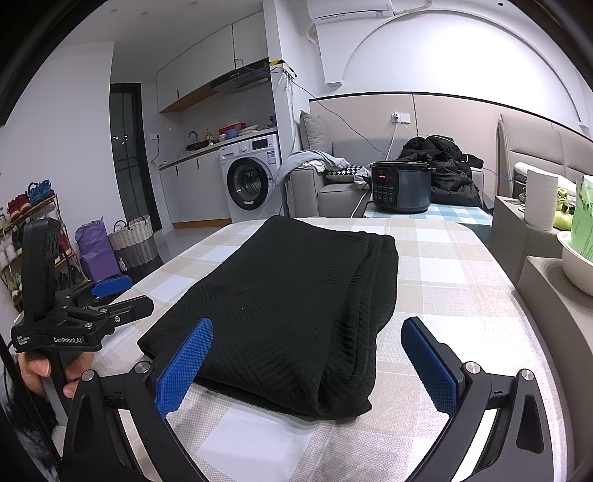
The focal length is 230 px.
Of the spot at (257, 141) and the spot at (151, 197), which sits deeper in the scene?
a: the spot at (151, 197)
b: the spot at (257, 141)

a

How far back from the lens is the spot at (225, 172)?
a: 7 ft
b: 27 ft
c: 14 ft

a

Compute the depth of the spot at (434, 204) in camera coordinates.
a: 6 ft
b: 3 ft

b

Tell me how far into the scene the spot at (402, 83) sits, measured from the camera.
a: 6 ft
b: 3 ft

a

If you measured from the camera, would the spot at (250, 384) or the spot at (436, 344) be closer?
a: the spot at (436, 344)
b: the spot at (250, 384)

a

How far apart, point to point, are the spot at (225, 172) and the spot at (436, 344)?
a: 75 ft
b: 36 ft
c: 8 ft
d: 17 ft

c

